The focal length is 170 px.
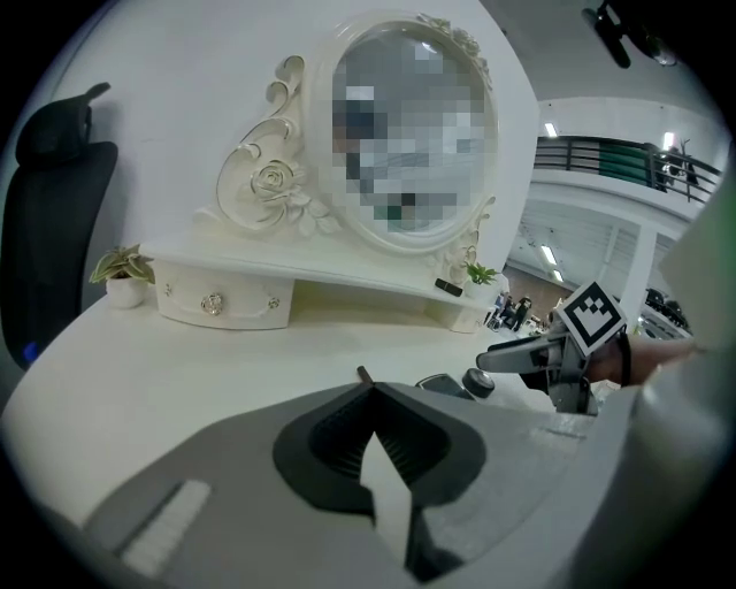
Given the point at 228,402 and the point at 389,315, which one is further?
the point at 389,315

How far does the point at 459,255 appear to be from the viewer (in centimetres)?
45.8

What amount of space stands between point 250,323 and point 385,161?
0.388m

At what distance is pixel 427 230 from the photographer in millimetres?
400

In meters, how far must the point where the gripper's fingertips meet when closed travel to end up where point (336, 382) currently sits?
0.081

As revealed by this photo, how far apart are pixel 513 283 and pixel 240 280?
5.435m

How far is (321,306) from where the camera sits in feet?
1.028

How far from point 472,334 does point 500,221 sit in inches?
16.74

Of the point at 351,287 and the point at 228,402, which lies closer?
the point at 228,402

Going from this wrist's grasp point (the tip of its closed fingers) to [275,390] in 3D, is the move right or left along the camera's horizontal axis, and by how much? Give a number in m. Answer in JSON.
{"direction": "left", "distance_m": 0.092}

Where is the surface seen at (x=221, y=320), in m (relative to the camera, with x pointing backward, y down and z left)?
(-0.162, 0.026, 0.169)

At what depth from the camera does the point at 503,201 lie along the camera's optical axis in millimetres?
476

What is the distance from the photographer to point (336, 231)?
30.2 cm

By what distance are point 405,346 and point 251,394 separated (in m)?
0.228

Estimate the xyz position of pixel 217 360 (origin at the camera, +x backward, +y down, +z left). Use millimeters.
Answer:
(-132, 62, 148)

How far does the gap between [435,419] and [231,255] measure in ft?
0.678

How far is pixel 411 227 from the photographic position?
38.5 centimetres

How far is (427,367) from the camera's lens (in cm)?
24.4

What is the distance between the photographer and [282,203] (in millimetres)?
235

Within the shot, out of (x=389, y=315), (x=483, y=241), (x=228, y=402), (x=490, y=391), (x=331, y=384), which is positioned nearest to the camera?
(x=228, y=402)

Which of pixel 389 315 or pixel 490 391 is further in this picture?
pixel 389 315

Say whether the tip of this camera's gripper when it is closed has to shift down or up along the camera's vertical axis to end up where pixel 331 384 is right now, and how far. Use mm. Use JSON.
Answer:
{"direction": "down", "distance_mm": 36}

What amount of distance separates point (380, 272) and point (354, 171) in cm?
21.0

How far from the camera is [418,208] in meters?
0.385

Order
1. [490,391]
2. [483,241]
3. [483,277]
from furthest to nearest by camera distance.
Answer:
[483,241]
[483,277]
[490,391]

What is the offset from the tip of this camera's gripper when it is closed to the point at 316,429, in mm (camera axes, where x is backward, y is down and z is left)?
(53, -2, 29)

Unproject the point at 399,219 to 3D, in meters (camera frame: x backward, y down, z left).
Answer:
(-0.367, -0.175, -0.067)
